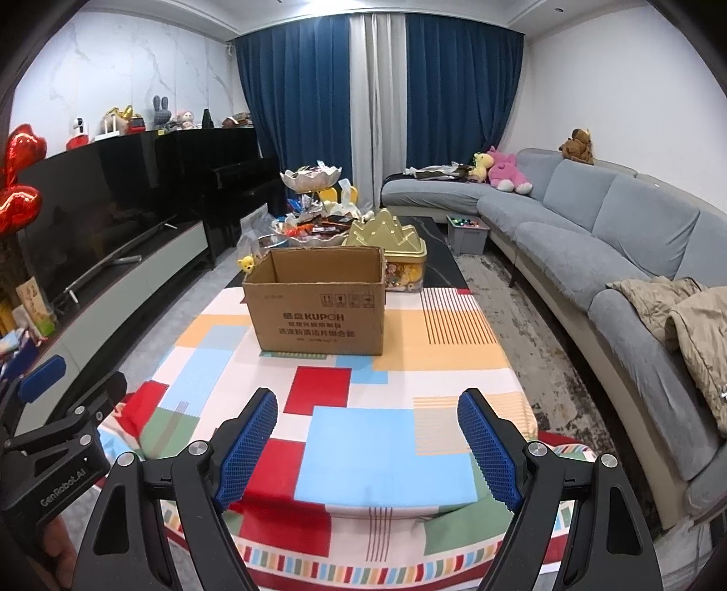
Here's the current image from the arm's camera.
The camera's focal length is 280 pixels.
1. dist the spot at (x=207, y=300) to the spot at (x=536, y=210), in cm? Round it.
218
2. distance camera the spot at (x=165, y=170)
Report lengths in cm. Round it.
144
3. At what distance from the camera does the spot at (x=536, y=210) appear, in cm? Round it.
153
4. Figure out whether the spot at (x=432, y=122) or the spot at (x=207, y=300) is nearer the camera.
spot at (x=207, y=300)
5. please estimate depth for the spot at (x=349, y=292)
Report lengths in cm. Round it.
42
